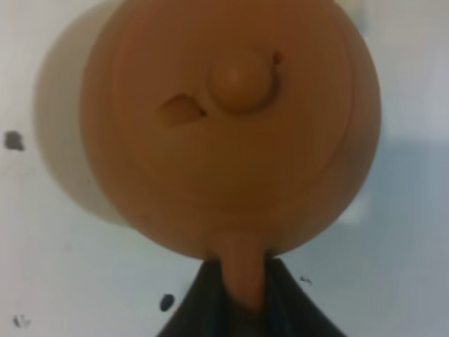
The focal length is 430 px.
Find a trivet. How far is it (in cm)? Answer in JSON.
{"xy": [59, 147], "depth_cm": 19.9}
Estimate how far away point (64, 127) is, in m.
0.20
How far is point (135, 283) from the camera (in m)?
0.21
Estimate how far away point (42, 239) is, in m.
0.21
